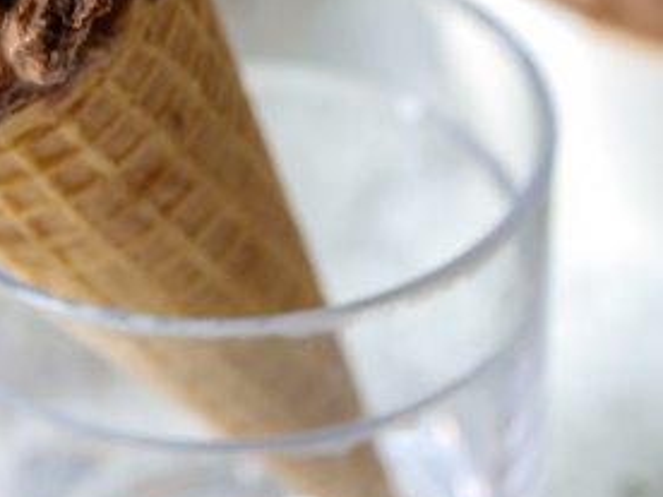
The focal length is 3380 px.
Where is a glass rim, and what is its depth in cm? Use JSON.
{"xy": [363, 303], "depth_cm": 39.3}
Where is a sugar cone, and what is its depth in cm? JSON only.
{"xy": [178, 234], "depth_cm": 39.6}
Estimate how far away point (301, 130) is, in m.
0.479
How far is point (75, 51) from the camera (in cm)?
36.3
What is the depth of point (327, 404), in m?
0.413
